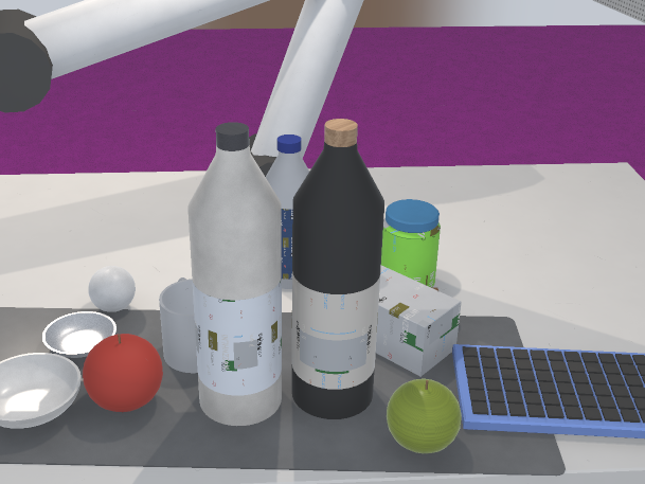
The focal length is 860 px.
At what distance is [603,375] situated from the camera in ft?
3.102

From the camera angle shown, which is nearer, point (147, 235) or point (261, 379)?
point (261, 379)

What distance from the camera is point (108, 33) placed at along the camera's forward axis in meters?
0.961

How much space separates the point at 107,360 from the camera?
0.861m

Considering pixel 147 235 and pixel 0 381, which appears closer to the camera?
pixel 0 381

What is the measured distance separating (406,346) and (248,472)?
233 millimetres

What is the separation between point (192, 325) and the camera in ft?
3.037

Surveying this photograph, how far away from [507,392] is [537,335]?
145 mm

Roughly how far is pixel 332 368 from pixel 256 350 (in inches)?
3.13

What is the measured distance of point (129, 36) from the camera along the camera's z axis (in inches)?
38.31

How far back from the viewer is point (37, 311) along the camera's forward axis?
1.053 m

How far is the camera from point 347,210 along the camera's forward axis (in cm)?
78.2

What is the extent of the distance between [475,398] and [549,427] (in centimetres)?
7.8

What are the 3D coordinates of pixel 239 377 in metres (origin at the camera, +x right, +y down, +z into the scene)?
(-0.082, 0.135, 0.854)

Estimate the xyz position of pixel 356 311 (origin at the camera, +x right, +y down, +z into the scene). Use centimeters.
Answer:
(3.3, 6.8, 83.6)

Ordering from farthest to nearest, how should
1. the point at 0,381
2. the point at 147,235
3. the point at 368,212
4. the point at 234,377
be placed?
1. the point at 147,235
2. the point at 0,381
3. the point at 234,377
4. the point at 368,212

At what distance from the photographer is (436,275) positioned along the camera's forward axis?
3.773 ft
